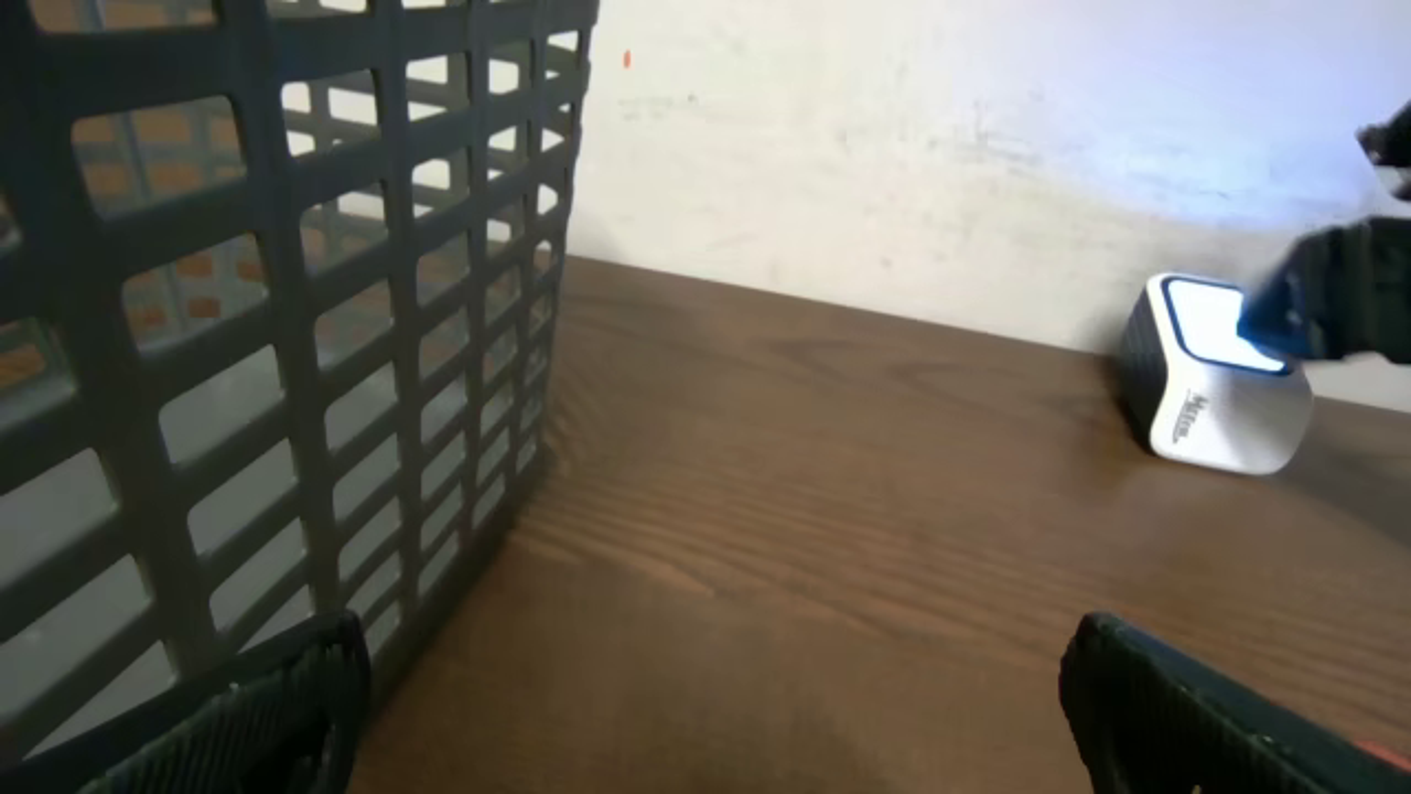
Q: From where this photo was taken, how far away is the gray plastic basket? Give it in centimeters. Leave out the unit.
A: 13
